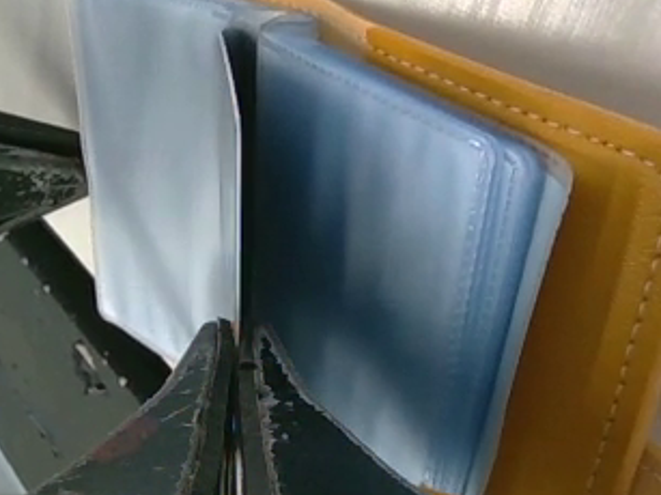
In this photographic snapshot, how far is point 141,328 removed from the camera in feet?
0.69

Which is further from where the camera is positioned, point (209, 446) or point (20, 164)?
point (20, 164)

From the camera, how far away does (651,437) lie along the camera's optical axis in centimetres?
12.5

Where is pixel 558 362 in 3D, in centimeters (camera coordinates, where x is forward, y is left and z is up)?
(12.8, -3.3, -1.7)

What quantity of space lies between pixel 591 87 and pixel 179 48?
0.08 m

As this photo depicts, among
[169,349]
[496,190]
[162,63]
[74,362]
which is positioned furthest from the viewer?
[74,362]

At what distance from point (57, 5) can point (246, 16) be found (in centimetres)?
9.4

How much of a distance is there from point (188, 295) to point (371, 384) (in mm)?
58

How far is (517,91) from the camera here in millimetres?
118

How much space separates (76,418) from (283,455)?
0.711ft

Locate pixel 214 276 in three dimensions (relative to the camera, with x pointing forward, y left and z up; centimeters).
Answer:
(17.8, 2.5, -0.6)

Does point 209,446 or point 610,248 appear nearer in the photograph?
point 209,446

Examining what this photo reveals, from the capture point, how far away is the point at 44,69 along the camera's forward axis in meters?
0.23

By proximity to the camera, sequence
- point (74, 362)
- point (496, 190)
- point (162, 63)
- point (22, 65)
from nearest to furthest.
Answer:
point (496, 190) → point (162, 63) → point (22, 65) → point (74, 362)

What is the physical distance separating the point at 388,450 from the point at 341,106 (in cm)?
6.0

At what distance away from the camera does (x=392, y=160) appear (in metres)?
0.13

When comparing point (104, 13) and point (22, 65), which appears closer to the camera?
point (104, 13)

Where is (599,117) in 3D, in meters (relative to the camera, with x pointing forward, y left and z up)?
(0.112, -0.035, 0.017)

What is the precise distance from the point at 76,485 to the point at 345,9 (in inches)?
3.69

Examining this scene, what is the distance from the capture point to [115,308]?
21.5 cm

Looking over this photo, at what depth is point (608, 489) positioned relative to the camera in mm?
126

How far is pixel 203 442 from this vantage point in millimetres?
91

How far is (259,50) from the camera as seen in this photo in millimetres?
144
